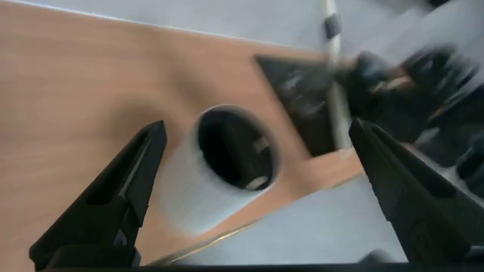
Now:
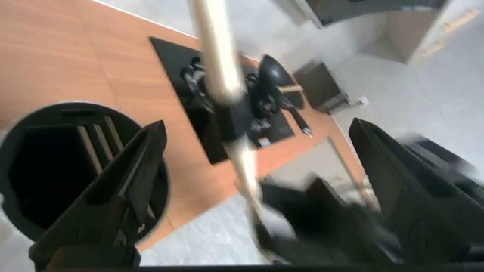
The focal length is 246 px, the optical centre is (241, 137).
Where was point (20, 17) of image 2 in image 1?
[181, 61]
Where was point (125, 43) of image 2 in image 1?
[240, 64]
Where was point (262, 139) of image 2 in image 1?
hidden
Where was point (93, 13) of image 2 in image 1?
[218, 47]
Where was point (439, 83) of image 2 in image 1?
out of view
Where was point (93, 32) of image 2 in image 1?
[219, 60]
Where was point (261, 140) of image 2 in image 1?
hidden
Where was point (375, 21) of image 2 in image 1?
out of view
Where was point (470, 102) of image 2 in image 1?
out of view
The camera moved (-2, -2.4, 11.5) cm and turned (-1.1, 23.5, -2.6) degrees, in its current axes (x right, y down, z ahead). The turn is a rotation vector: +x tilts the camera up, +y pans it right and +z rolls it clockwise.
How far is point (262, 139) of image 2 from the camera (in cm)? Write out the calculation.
In image 1: hidden, so can't triangulate
Depth by eye ≈ 83.5 cm
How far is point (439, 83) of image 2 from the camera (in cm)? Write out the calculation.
In image 1: out of view, so can't triangulate
Depth by eye ≈ 146.2 cm
